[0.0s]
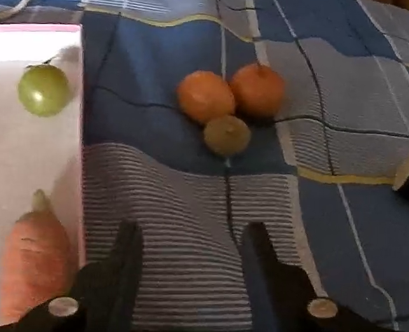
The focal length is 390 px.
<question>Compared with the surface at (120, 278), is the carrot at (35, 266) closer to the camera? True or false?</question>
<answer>False.</answer>
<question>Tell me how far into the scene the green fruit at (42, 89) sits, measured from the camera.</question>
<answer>~21.5 centimetres.</answer>
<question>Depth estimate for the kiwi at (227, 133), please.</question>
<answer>~23.7 centimetres.</answer>
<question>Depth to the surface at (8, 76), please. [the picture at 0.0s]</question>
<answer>~24.8 centimetres.</answer>
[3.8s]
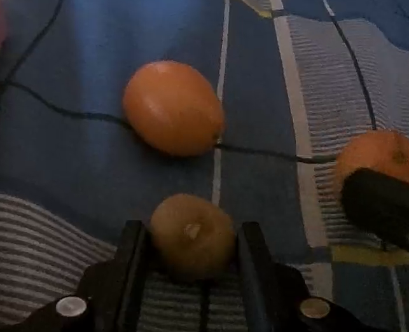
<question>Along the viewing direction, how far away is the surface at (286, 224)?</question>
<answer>~14.4 centimetres.</answer>
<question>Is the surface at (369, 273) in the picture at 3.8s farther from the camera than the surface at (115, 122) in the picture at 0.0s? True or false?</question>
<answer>False.</answer>
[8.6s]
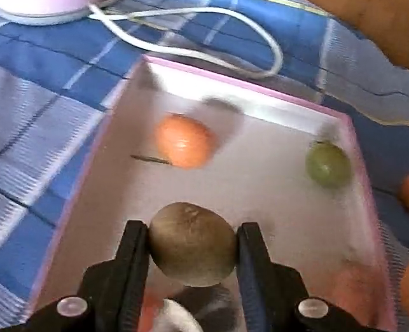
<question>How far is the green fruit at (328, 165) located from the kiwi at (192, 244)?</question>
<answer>~20.0 centimetres.</answer>
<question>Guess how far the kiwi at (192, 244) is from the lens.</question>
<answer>~11.2 centimetres.</answer>
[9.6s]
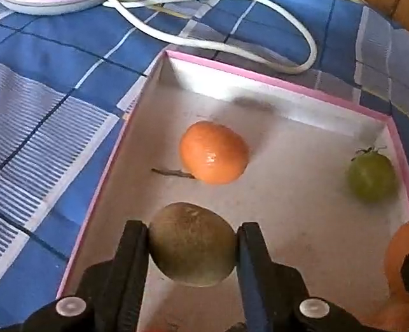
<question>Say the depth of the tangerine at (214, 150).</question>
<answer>~21.8 centimetres.</answer>
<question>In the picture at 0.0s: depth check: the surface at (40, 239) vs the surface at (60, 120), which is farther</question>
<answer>The surface at (60, 120).</answer>
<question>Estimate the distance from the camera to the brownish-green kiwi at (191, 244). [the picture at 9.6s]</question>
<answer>~11.2 centimetres.</answer>
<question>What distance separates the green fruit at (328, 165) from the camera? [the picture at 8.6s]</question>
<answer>~28.6 centimetres.</answer>
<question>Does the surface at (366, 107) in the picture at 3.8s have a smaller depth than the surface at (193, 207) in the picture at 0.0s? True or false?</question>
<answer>True.</answer>
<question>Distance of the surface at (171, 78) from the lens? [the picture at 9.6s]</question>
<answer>~28.3 centimetres.</answer>
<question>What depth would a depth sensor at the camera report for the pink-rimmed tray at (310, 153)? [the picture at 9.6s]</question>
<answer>~27.7 centimetres.</answer>
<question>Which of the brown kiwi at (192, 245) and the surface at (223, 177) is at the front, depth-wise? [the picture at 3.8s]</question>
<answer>The brown kiwi at (192, 245).</answer>
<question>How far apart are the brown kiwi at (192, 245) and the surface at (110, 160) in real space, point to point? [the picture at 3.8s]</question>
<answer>~5.1 centimetres.</answer>
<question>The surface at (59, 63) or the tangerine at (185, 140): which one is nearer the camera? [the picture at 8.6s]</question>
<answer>The tangerine at (185, 140).</answer>
